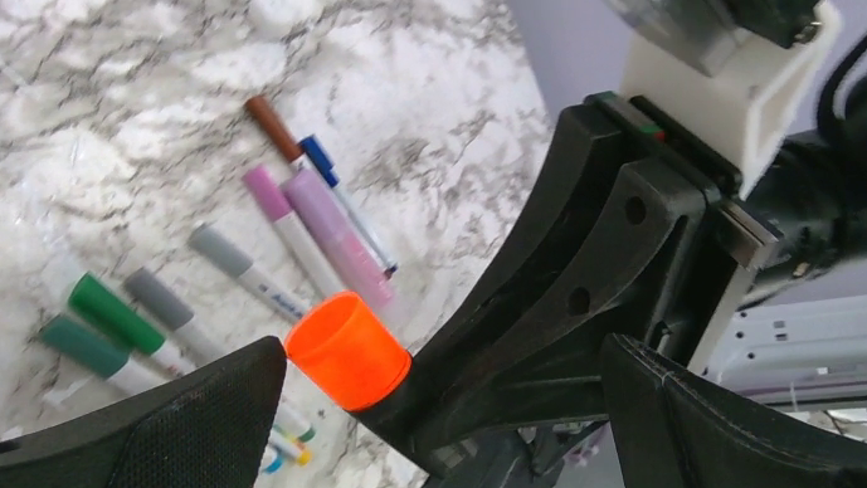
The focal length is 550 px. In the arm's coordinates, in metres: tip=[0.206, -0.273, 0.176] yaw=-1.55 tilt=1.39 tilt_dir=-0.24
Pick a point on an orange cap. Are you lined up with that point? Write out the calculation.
Orange cap: at (342, 347)
Where the gripper would land if lowered vertically: (379, 358)
Gap right in the image ≈ -0.014 m
Gap up in the image ≈ 0.000 m
Image right, in the arm's axes = (cos(yaw), sin(yaw)) = (cos(-1.55), sin(-1.55)) = (0.021, -1.000)
Image up, in the arm's axes = (-sin(yaw), cos(yaw)) = (1.000, 0.021)
Move = gap right * image right + gap up * image up = -0.014 * (0.021, -1.000) + 0.000 * (1.000, 0.021) = (0.000, 0.014) m
Goal = tip + move = (0.206, -0.273) + (0.000, 0.014) = (0.206, -0.259) m
Length of the move = sqrt(0.000^2 + 0.014^2) = 0.014 m
Lined up (within 0.02 m)? 0.014 < 0.02, so yes
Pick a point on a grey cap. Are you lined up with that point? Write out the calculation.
Grey cap: at (150, 291)
Where the gripper would land if lowered vertically: (379, 358)
Gap right in the image ≈ -0.010 m
Gap up in the image ≈ 0.048 m
Image right, in the arm's axes = (cos(yaw), sin(yaw)) = (cos(-1.55), sin(-1.55)) = (0.021, -1.000)
Image up, in the arm's axes = (-sin(yaw), cos(yaw)) = (1.000, 0.021)
Move = gap right * image right + gap up * image up = -0.010 * (0.021, -1.000) + 0.048 * (1.000, 0.021) = (0.048, 0.011) m
Goal = tip + move = (0.206, -0.273) + (0.048, 0.011) = (0.254, -0.262) m
Length of the move = sqrt(0.048^2 + 0.011^2) = 0.049 m
Lined up (within 0.02 m)? 0.049 >= 0.02, so no
